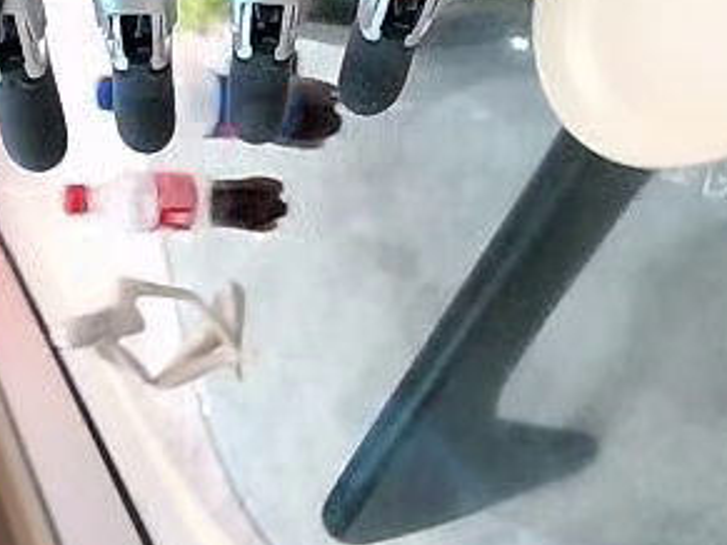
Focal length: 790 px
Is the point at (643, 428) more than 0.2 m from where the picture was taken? yes
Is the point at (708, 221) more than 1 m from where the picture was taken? no
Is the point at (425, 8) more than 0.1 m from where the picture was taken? yes
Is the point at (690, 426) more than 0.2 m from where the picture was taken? yes
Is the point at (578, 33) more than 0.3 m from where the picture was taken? yes
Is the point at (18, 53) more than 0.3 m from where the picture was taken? no
